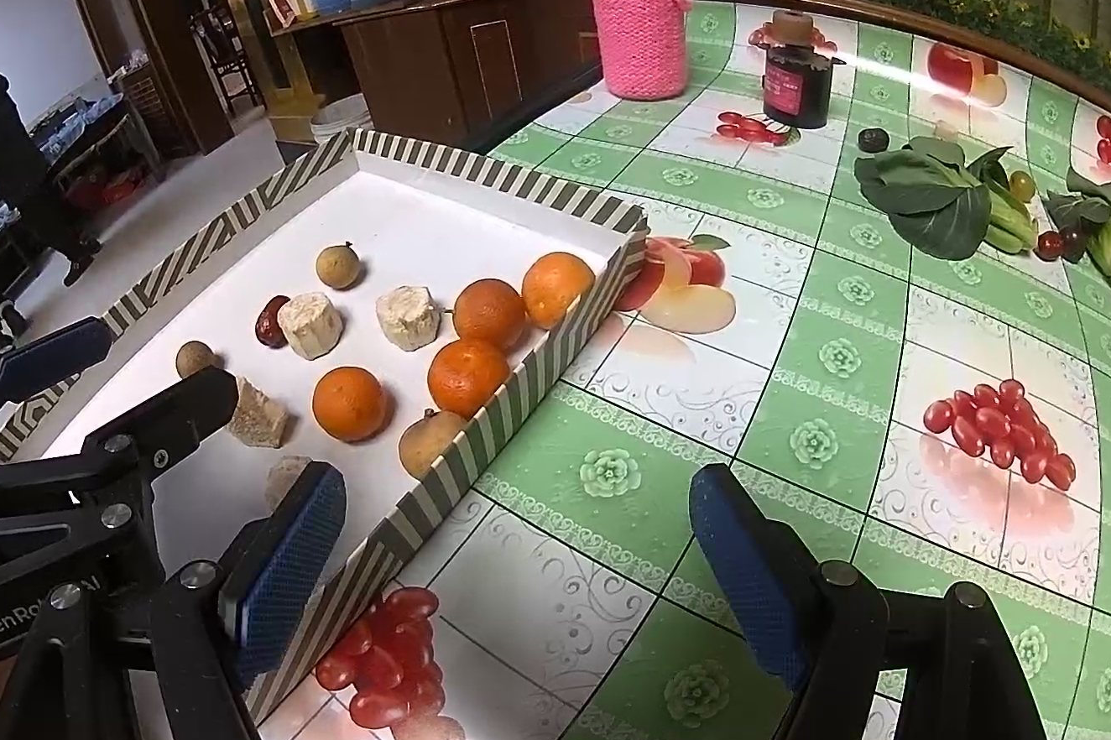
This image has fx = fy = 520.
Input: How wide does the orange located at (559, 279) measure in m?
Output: 0.031 meters.
